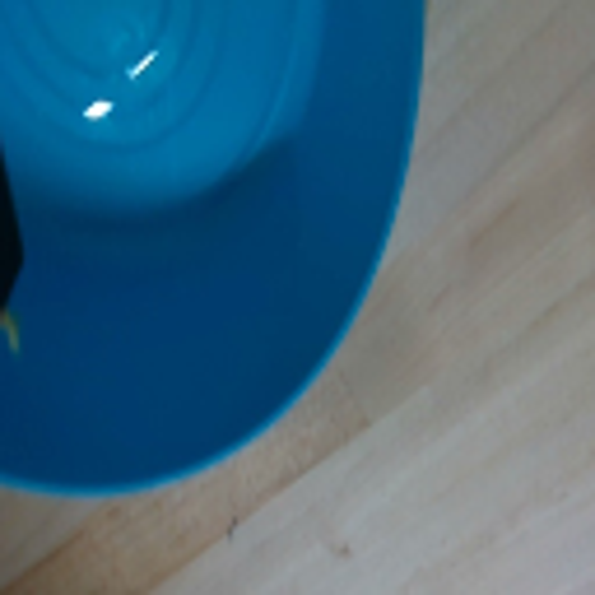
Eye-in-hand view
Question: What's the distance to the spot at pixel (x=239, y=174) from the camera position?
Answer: About 6 in

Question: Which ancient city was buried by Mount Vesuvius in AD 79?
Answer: Pompeii was buried by the eruption of Vesuvius in AD 79, as was nearby Herculaneum.

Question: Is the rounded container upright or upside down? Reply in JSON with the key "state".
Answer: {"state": "upright"}

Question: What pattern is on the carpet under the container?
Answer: There is no carpet; the surface beneath it looks like pale wood.

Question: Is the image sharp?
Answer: No, it looks soft and somewhat blurry.

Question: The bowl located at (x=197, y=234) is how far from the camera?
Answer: About 6 in

